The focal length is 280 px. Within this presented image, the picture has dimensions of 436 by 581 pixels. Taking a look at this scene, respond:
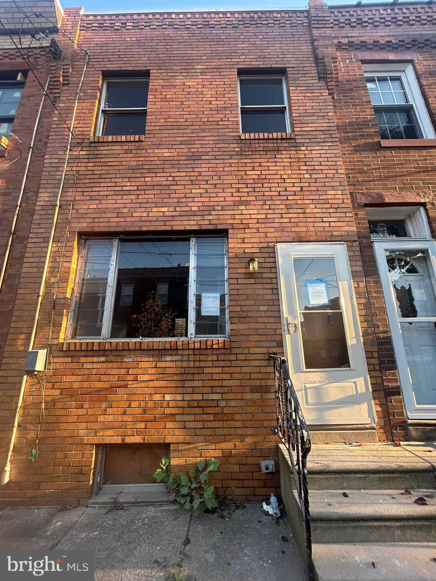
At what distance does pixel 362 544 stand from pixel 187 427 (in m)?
1.89

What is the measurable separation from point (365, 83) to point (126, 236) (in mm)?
4778

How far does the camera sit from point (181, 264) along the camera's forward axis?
13.2ft

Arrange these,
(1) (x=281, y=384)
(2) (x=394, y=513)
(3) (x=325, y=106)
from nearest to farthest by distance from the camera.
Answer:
(2) (x=394, y=513) < (1) (x=281, y=384) < (3) (x=325, y=106)

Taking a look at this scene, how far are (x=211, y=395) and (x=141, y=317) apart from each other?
4.56ft

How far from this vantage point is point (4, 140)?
4.39 metres

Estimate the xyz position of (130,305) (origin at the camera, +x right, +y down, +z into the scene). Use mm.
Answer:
(-1221, 202, 3881)

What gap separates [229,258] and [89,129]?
3146mm

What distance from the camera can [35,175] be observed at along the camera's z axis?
4285 mm

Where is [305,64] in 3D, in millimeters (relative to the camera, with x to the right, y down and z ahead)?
(1500, -3881, 4809)

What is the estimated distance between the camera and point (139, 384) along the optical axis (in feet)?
11.2

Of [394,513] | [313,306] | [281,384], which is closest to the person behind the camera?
[394,513]

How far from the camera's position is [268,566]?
223 centimetres

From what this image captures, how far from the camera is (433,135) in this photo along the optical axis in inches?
179

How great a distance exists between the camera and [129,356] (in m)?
3.52

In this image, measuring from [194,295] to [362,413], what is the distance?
2.55 metres

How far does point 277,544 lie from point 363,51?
7198 mm

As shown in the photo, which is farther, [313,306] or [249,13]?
[249,13]

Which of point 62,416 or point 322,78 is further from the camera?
point 322,78

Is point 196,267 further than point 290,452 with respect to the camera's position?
Yes

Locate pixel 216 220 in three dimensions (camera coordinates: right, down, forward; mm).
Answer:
(-19, -1008, 4016)

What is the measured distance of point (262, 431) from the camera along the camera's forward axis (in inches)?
128

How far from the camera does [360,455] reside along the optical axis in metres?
2.86
